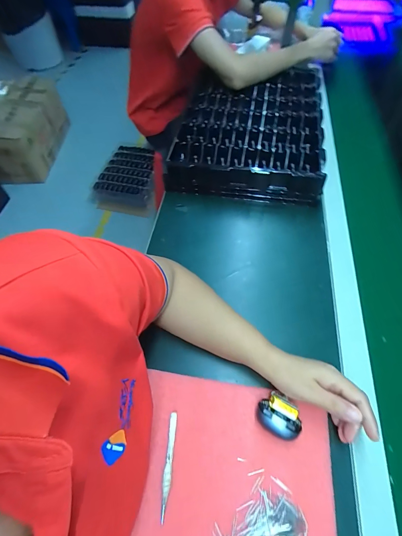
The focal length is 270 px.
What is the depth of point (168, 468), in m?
0.337
